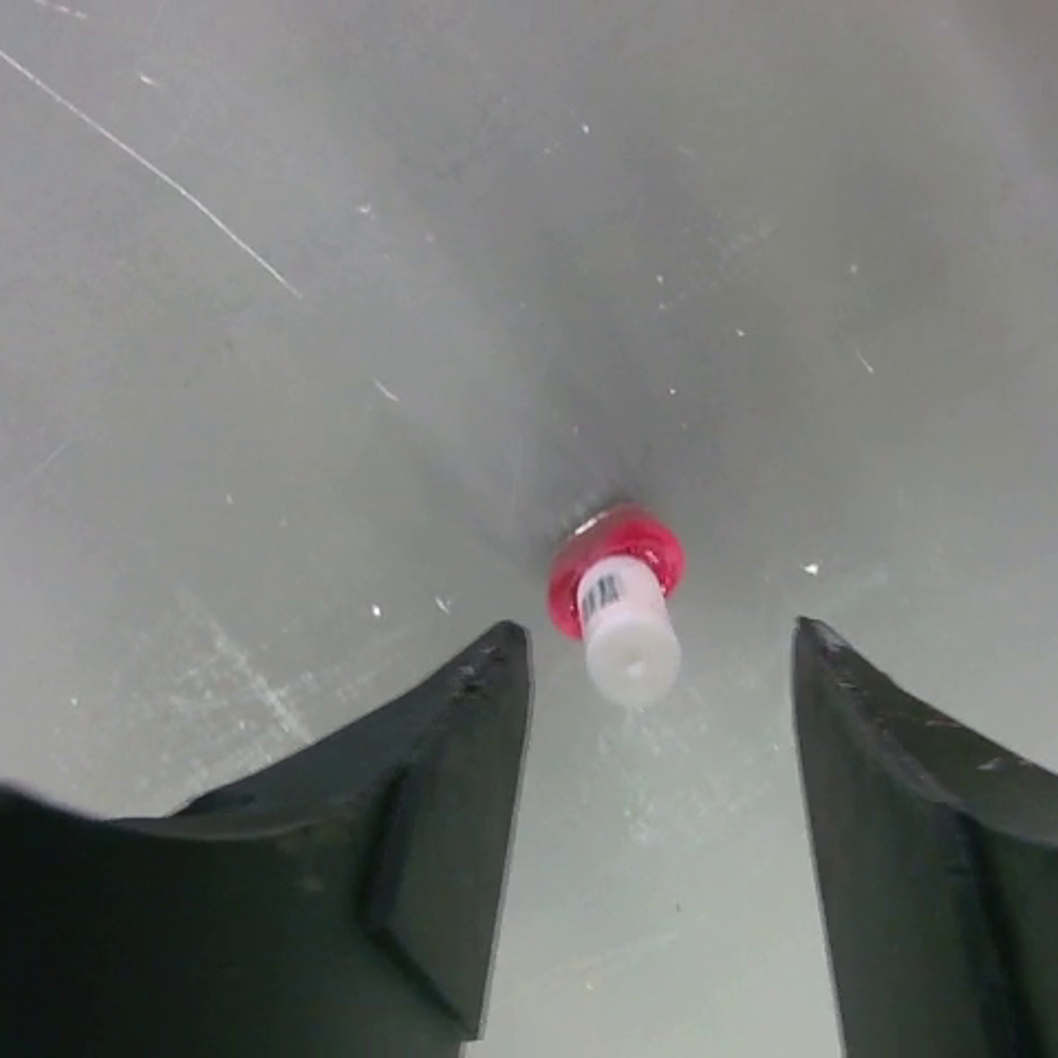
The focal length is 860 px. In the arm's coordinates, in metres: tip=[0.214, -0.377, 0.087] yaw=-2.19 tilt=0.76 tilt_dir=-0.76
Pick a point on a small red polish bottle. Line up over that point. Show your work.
Small red polish bottle: at (616, 602)
Going straight down, the gripper lands at: (658, 641)
Offset right in the picture: about -0.007 m
Offset up in the picture: about 0.008 m
Picture right, in the arm's axes = (cos(yaw), sin(yaw)) = (cos(-2.19), sin(-2.19)) = (-0.580, -0.814)
Picture up, in the arm's axes = (-sin(yaw), cos(yaw)) = (0.814, -0.580)
Move = offset right * picture right + offset up * picture up = -0.007 * (-0.580, -0.814) + 0.008 * (0.814, -0.580) = (0.011, 0.001) m
Goal = tip + move = (0.214, -0.377) + (0.011, 0.001) = (0.225, -0.376) m
Length of the move = sqrt(0.011^2 + 0.001^2) = 0.011 m
Lined up to begin with (within 0.02 m)? 0.011 < 0.02, so yes
